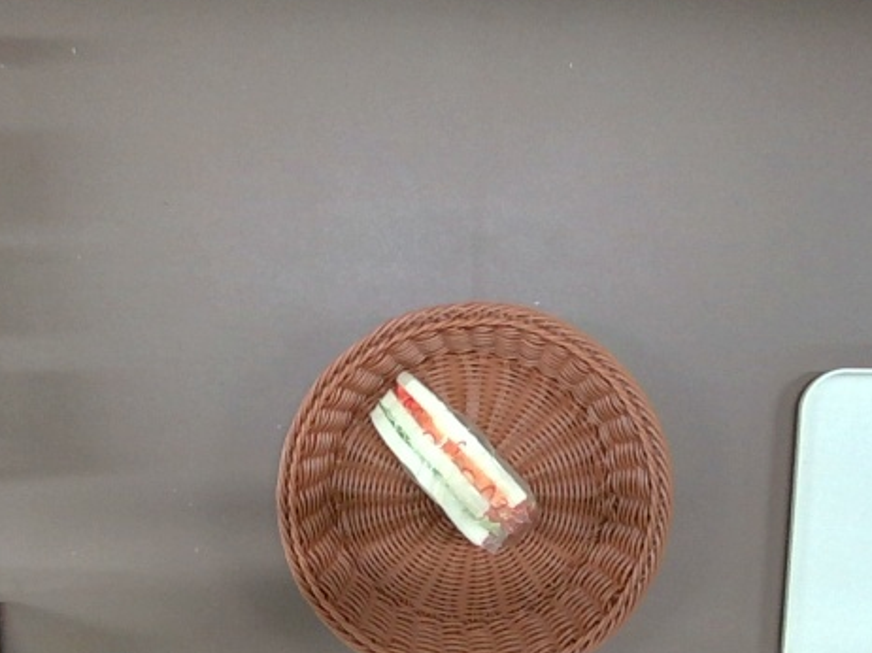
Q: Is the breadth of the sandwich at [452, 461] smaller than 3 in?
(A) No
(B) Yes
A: B
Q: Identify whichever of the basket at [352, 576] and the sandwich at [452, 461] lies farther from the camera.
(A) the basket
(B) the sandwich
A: A
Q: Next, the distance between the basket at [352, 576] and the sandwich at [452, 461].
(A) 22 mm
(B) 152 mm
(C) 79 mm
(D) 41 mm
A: B
